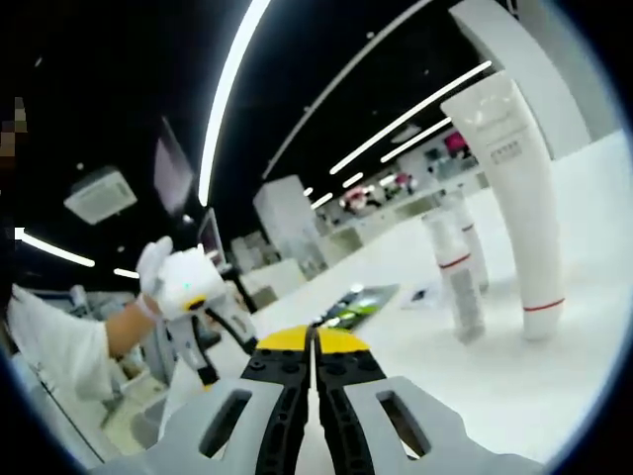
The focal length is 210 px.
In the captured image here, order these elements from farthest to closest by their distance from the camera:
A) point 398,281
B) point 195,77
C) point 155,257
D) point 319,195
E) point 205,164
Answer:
point 319,195 → point 205,164 → point 195,77 → point 398,281 → point 155,257

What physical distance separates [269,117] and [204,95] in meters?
1.268

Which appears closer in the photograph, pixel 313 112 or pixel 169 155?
pixel 169 155

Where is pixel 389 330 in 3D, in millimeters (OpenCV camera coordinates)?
(92, 113, 234)

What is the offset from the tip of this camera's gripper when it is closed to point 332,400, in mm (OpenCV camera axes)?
(-6, -4, -75)

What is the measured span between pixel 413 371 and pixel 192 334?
0.226m

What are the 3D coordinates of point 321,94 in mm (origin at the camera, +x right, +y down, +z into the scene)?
(97, -2125, 2564)

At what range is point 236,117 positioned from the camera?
100.38 inches

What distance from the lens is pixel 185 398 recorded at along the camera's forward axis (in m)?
0.218

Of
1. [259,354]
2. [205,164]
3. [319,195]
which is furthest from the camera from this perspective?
[319,195]

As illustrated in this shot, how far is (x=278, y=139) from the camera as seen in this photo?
11.668ft

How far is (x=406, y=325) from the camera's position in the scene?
22.4 centimetres

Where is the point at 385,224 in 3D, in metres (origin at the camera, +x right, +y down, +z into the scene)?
(0.959, -0.207, 2.776)

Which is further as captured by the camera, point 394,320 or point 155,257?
point 394,320

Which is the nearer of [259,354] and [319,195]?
[259,354]

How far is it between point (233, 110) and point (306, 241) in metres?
3.041

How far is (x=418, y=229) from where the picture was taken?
2.399ft

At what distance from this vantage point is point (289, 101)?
2647 millimetres

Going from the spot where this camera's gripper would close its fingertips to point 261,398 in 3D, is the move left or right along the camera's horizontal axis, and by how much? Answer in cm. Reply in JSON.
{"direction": "left", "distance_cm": 2.8}

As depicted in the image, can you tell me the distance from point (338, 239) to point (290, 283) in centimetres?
185.4

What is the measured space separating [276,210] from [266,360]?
4.667 meters

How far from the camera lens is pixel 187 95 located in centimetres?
160.5

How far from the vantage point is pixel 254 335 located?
22.5 cm

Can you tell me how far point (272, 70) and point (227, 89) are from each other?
0.741 metres

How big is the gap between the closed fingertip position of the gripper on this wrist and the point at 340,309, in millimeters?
261

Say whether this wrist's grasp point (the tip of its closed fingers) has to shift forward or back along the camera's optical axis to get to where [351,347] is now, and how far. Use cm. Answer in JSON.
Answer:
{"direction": "back", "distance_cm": 4.5}

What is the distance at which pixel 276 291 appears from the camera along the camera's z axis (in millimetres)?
2134
